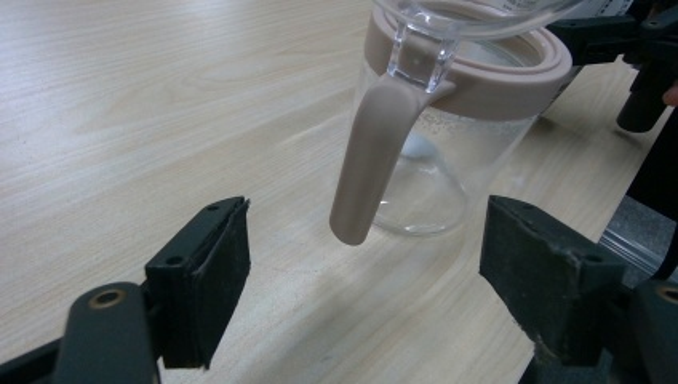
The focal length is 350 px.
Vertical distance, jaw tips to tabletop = 57 millimetres
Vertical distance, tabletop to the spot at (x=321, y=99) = 0 millimetres
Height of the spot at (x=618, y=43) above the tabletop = 73 millimetres
